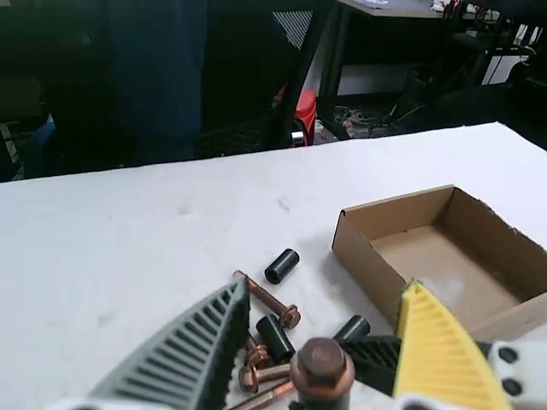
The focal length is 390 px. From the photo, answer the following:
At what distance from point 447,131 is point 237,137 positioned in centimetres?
42.3

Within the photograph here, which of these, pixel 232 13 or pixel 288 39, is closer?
pixel 232 13

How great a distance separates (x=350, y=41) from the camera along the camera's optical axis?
2440mm

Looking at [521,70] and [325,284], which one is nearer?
[325,284]

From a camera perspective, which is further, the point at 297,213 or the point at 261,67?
the point at 261,67

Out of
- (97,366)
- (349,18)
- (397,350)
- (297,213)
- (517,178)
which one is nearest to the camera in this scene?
(397,350)

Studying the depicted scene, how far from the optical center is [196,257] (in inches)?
15.33

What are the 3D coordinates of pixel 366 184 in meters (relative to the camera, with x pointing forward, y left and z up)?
(0.520, -0.123, 0.029)

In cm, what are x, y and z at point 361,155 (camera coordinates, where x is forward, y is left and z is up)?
(58.6, -13.2, 7.7)

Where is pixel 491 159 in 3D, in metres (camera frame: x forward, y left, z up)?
(0.610, -0.342, 0.073)

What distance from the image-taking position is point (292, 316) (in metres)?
0.317

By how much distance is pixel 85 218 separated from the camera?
0.434 metres

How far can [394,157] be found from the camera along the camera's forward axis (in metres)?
0.587

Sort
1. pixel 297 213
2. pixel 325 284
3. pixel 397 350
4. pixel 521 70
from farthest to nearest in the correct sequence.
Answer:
pixel 521 70 > pixel 297 213 > pixel 325 284 > pixel 397 350

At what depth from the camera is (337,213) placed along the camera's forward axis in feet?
1.513

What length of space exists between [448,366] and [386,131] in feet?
8.130

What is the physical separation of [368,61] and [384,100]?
38.6 centimetres

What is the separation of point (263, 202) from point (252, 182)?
1.78 inches

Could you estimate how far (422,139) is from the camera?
645mm

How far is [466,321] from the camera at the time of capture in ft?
1.118

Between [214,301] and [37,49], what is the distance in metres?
0.630

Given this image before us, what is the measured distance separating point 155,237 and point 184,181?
0.366 feet

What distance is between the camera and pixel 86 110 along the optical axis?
0.599 metres
